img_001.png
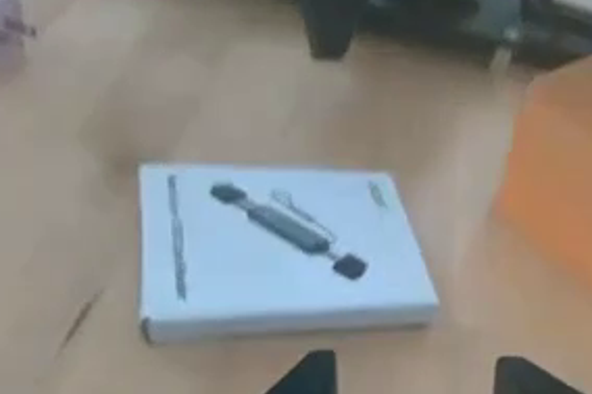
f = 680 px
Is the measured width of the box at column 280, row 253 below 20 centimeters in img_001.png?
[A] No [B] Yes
[B] Yes
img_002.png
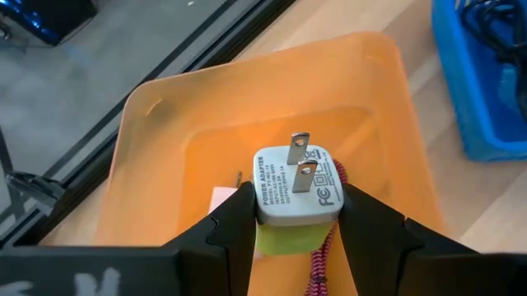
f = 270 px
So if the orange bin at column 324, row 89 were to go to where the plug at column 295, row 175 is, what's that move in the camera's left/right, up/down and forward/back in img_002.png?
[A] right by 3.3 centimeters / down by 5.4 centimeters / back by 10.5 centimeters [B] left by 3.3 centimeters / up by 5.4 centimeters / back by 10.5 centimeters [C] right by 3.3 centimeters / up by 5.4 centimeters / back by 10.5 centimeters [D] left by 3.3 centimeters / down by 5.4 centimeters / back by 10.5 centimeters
[D] left by 3.3 centimeters / down by 5.4 centimeters / back by 10.5 centimeters
